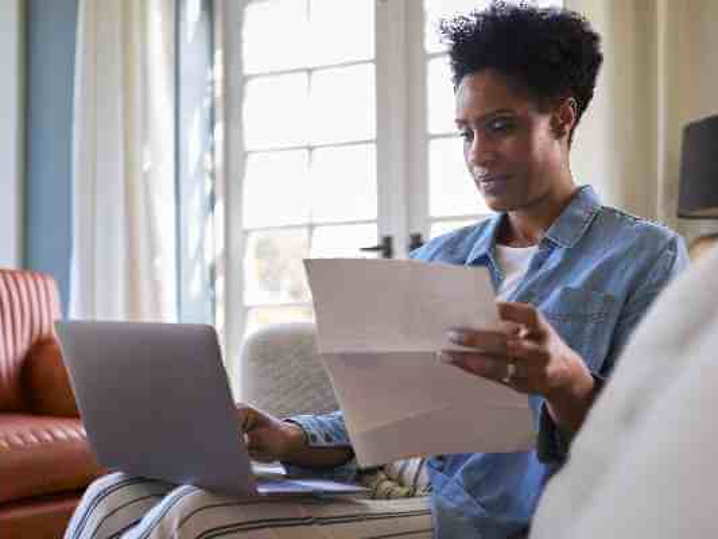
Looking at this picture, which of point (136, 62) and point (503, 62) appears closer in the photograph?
point (503, 62)

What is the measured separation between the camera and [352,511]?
1.12m

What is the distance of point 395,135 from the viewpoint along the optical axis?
11.4ft

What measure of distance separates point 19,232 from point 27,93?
0.59 meters

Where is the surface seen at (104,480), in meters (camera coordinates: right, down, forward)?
(-0.33, 0.27, 1.26)

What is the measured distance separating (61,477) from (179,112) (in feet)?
5.55

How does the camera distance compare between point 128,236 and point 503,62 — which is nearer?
point 503,62

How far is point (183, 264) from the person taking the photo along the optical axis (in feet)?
12.3

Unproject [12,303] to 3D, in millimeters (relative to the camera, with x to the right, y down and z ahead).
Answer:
(-1148, 114, 3194)

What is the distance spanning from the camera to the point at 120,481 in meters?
1.23

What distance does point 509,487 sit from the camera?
117cm

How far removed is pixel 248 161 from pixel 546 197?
2.60 m

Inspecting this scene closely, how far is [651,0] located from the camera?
291cm

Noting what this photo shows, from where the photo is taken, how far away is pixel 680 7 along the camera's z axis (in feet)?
9.23

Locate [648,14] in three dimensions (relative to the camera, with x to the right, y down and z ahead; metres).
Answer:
(0.87, -0.77, 2.90)

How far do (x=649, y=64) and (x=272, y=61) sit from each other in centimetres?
150

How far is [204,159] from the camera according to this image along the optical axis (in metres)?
3.83

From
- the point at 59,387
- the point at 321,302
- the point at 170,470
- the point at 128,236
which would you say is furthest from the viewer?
the point at 128,236

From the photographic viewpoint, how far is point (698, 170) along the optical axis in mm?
2317

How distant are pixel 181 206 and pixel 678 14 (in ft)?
6.42

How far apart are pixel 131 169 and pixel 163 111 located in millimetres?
256

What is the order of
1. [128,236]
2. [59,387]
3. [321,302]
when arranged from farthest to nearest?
[128,236] > [59,387] > [321,302]

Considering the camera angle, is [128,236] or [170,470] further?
[128,236]
